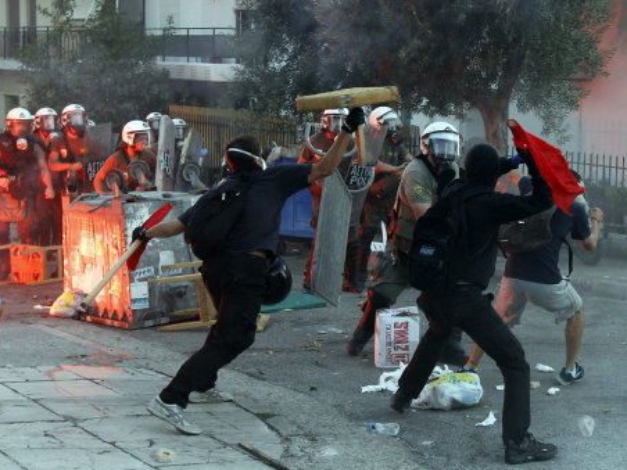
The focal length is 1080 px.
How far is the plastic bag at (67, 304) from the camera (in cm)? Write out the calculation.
Endpoints: (48, 309), (84, 309)
Physical size ≈ 32.2 cm
Size in pixels = 84 − 48 = 36 px
Distance from the camera = focal length × physical size / size in pixels = 1080 × 32.2 / 36 = 966.0 cm
